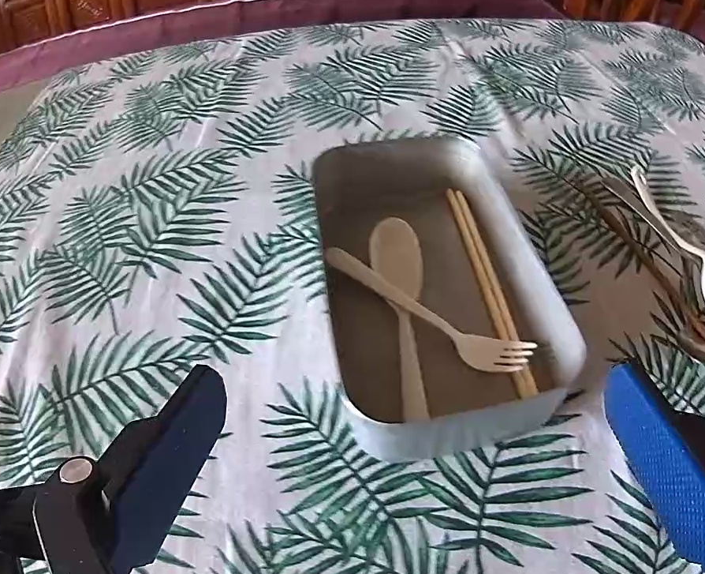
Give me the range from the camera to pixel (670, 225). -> I'd estimate 337 millimeters.
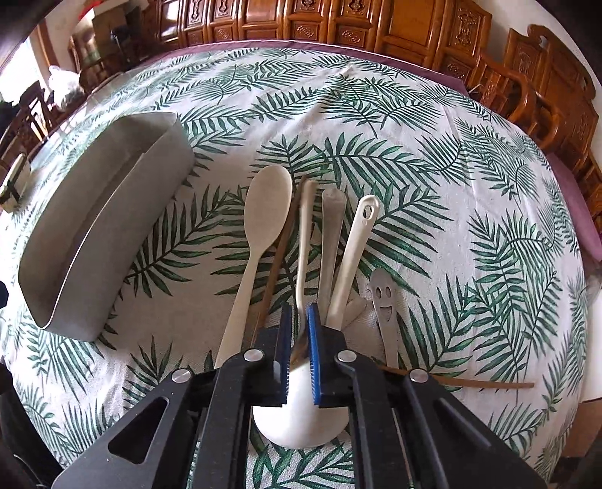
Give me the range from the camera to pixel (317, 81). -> I'd estimate 271 millimeters.
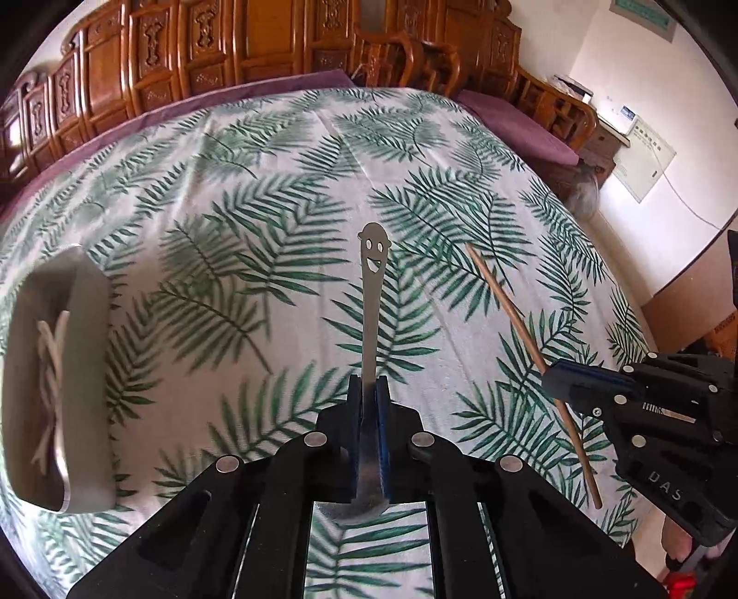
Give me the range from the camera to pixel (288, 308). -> I'd estimate 194 millimeters.
